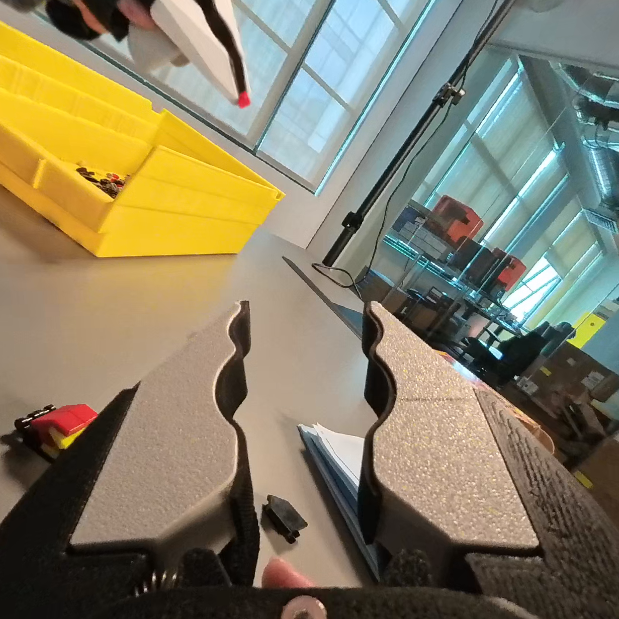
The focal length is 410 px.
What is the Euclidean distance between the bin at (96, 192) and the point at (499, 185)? approximately 5.615 metres
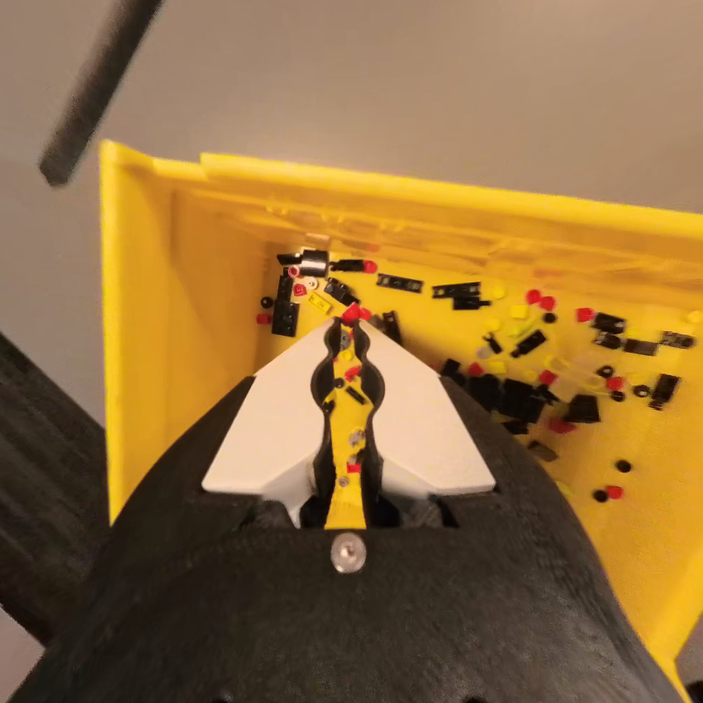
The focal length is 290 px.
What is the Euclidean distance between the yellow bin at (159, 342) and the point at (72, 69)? approximately 0.212 metres
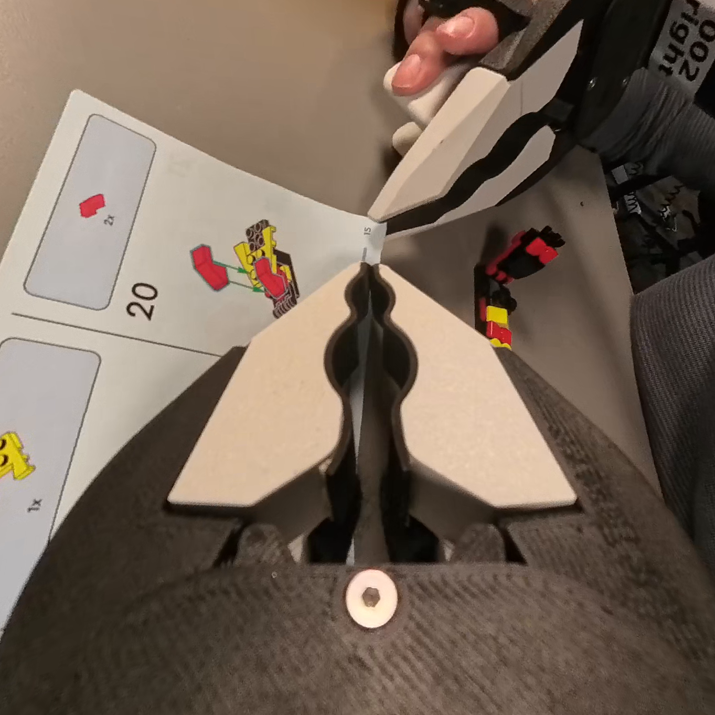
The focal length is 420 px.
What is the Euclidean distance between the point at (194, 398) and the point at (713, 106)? approximately 0.229 metres
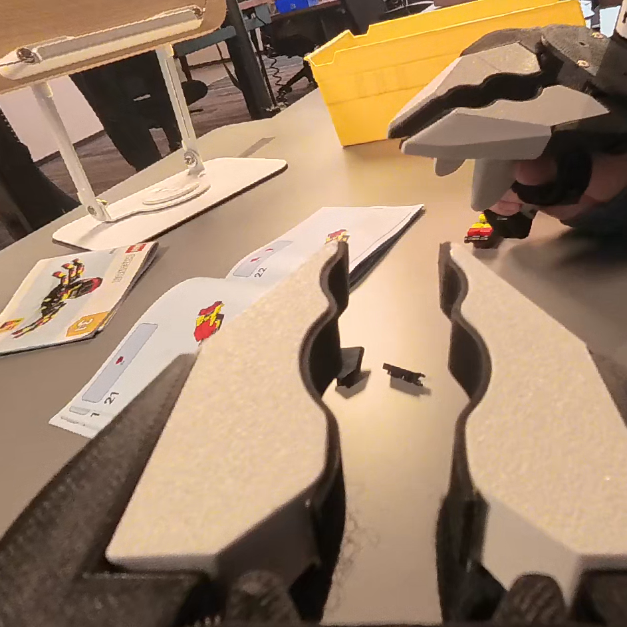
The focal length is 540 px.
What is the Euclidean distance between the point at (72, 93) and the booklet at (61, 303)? approximately 5.338 metres
